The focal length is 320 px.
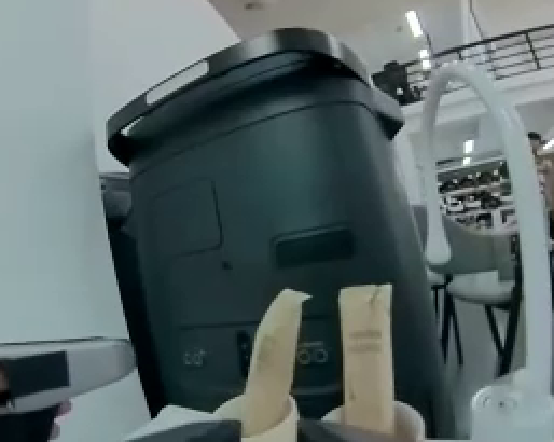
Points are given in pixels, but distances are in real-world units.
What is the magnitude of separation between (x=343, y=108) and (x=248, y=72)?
0.502 feet

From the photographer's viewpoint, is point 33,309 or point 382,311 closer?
point 382,311

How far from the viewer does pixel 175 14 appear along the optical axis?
217.9 cm

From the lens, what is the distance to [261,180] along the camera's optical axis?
498mm

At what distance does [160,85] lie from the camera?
19.59 inches

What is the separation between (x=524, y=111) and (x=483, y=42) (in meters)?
1.243

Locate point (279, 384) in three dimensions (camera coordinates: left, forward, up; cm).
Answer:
(-0.2, 27.0, -14.7)

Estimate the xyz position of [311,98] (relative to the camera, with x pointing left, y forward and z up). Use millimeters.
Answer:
(-53, 486, 188)

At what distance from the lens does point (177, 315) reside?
564 millimetres

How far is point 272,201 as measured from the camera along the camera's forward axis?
490 millimetres

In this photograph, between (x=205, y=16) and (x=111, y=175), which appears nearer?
(x=111, y=175)

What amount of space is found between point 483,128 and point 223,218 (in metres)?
5.567

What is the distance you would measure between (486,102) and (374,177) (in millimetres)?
304

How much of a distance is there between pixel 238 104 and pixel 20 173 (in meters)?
0.372

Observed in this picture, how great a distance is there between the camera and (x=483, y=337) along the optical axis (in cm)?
148.8

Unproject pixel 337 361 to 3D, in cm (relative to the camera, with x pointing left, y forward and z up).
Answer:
(-9.0, 44.6, -20.5)

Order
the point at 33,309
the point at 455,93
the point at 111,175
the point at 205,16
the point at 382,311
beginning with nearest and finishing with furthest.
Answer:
the point at 382,311 → the point at 33,309 → the point at 111,175 → the point at 205,16 → the point at 455,93

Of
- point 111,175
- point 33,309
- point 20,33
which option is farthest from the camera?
point 111,175

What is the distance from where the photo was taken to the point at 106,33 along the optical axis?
158.2 cm

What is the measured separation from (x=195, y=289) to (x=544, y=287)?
0.499 meters

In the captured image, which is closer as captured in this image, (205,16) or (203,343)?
(203,343)

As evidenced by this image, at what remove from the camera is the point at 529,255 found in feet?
0.511

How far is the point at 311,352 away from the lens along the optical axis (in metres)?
0.459
